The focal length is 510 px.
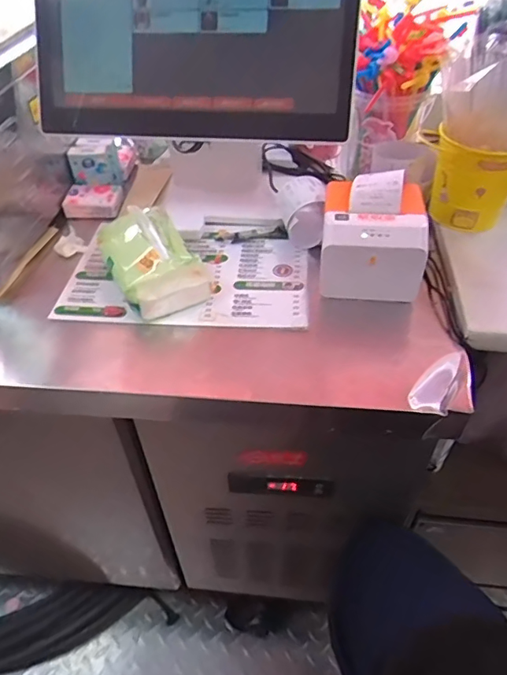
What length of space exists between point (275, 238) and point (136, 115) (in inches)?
9.02

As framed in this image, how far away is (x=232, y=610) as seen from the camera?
42.21 inches

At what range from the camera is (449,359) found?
20.28 inches

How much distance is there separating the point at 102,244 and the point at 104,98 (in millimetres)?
178

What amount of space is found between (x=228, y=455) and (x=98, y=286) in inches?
10.30

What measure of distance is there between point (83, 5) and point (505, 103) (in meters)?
0.500

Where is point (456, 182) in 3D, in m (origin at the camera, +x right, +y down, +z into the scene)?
(0.247, -0.188, 0.616)

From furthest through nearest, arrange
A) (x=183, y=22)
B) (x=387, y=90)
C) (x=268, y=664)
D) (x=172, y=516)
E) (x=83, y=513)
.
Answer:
(x=83, y=513)
(x=268, y=664)
(x=172, y=516)
(x=387, y=90)
(x=183, y=22)

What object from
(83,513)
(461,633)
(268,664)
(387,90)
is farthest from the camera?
(83,513)

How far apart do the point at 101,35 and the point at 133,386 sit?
16.60 inches

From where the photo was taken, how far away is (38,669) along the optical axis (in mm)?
1003

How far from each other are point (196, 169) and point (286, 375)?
0.413 metres

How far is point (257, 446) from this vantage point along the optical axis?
58.4cm

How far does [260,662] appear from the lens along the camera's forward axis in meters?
1.007

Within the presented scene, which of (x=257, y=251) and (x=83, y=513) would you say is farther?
(x=83, y=513)

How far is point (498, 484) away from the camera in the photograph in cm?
80.9

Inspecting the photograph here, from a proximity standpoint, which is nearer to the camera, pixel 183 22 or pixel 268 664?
pixel 183 22

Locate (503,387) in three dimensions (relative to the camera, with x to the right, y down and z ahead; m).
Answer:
(0.351, 0.070, 0.710)

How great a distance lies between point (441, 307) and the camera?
1.854ft

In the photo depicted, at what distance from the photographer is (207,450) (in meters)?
0.601

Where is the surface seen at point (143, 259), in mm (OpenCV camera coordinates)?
(-120, -85, 551)

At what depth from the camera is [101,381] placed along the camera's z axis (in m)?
0.512
